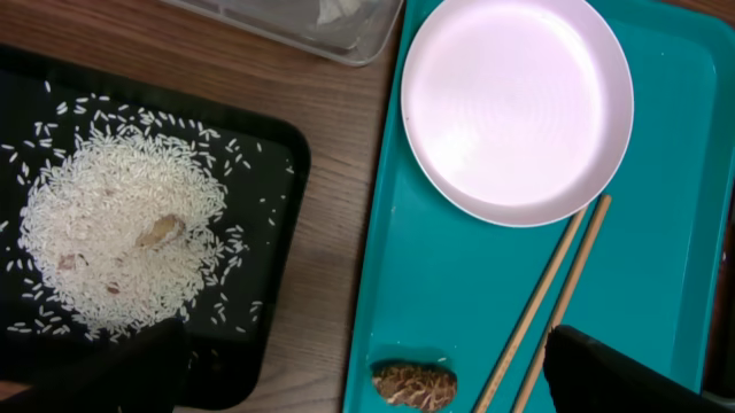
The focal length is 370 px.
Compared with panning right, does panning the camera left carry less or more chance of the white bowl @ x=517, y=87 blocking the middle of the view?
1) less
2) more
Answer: 1
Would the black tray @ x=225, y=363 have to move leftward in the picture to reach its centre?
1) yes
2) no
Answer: 2
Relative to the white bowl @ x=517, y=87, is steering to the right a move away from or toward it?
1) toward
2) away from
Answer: 1
